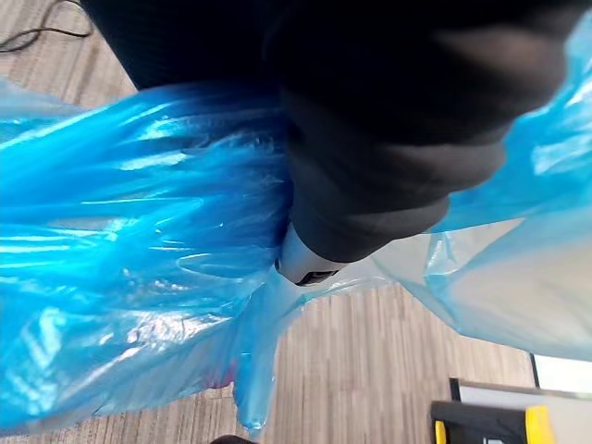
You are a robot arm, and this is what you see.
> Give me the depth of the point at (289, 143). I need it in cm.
8.8 centimetres
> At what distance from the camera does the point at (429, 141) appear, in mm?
65 millimetres
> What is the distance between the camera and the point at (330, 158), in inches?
3.0 inches
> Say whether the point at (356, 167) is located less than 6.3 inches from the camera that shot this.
yep
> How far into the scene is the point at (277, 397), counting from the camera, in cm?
72.8 centimetres
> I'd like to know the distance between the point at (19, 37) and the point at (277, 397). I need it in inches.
37.2 inches
